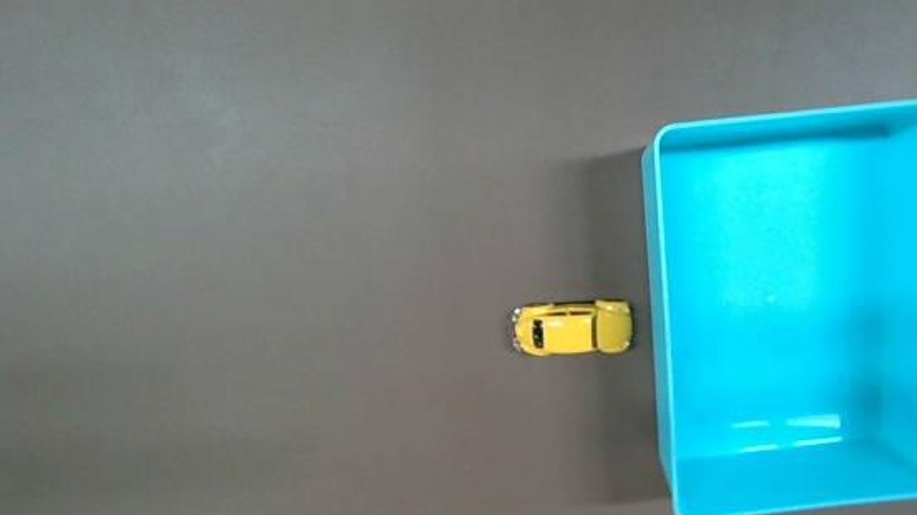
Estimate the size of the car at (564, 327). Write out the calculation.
Real size ≈ 10.6 cm
Edges: (514, 330), (634, 325)
Size in pixels = √((634 - 514)² + (330 - 325)²) = 120 px
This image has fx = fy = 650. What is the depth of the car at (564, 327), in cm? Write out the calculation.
Distance = focal length · real size / size in pixels = 650 · 10.6 / 120 = 57.4 cm
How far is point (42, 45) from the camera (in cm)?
53.1
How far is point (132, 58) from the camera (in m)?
0.536
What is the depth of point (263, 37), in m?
0.536
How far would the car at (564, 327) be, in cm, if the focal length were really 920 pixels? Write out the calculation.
Distance = focal length · real size / size in pixels = 920 · 10.6 / 120 = 81.3 cm
